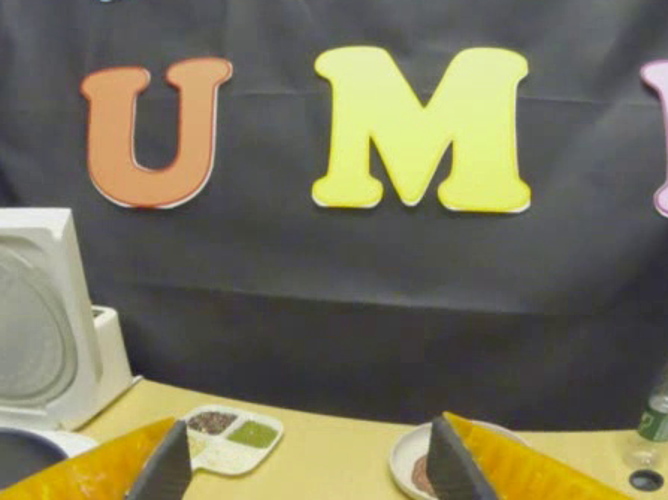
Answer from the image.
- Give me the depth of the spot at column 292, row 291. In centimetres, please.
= 80.5
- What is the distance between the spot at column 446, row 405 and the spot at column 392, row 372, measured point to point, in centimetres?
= 11.8
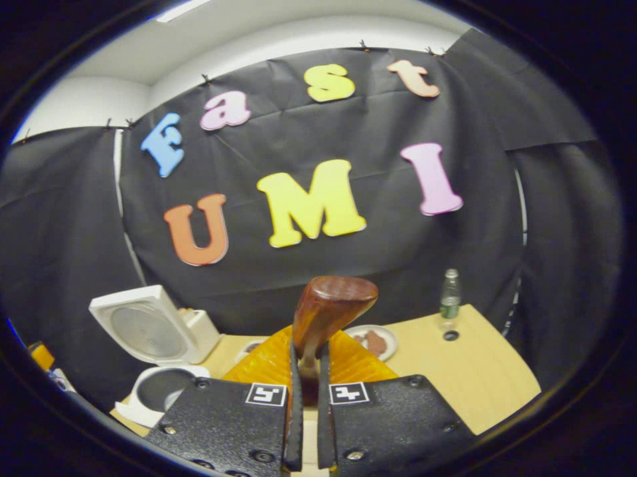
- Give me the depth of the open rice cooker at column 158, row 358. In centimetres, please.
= 33.5
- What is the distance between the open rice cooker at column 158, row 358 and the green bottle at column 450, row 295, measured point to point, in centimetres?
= 82.3
